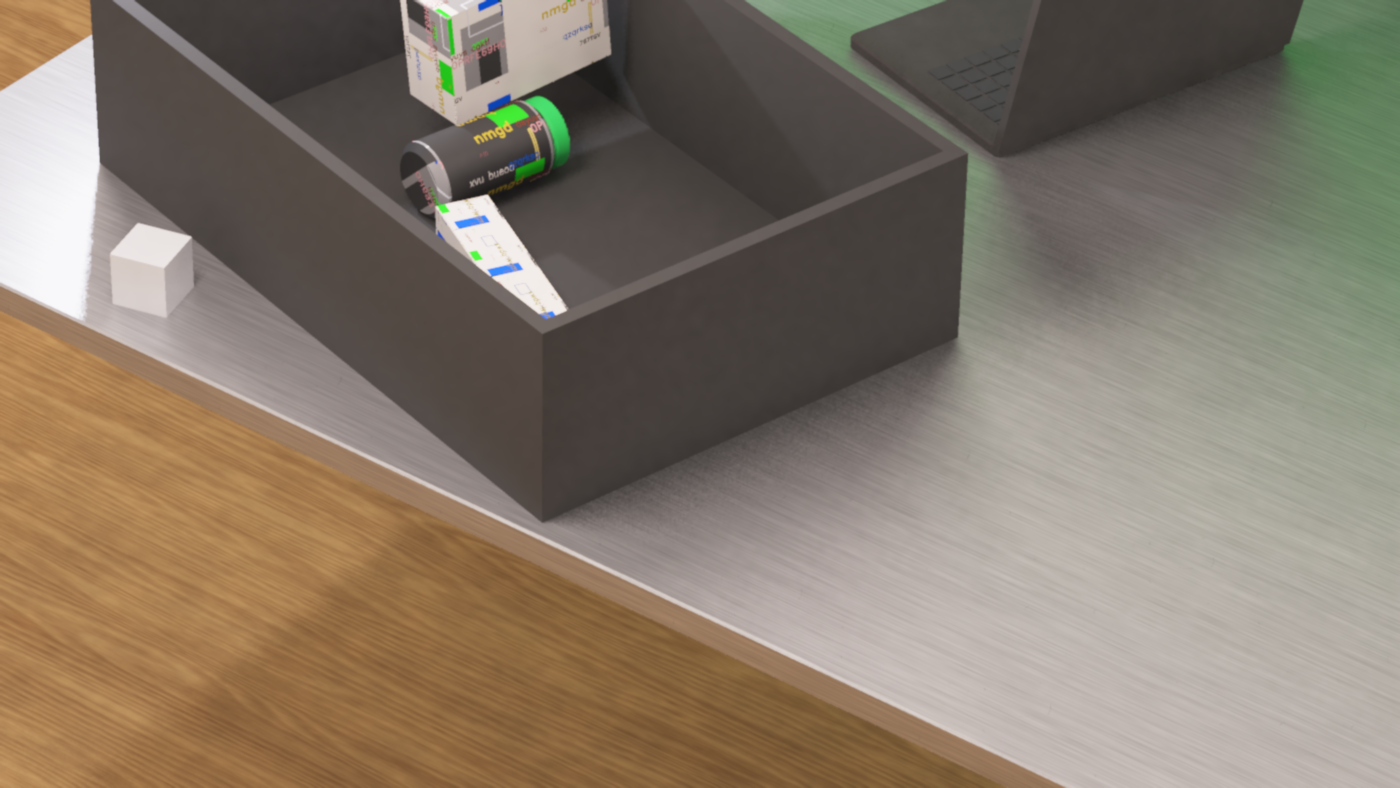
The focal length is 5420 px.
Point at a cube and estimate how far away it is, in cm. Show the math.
Location: (152, 270)
Edges: (110, 259), (193, 280)
Apparent size = sqrt((193 - 110)^2 + (280 - 259)^2) = 86 px
Physical size ≈ 7.0 cm
Distance = focal length * physical size / apparent size = 5420 * 7.0 / 86 = 441.2 cm
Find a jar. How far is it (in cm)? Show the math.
Location: (485, 154)
Edges: (404, 188), (565, 124)
Apparent size = sqrt((565 - 404)^2 + (188 - 124)^2) = 173 px
Physical size ≈ 13.9 cm
Distance = focal length * physical size / apparent size = 5420 * 13.9 / 173 = 435.5 cm
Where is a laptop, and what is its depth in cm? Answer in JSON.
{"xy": [1065, 58], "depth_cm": 434.8}
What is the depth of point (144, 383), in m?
5.380
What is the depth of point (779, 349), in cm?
406.5
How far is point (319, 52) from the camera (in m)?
4.447
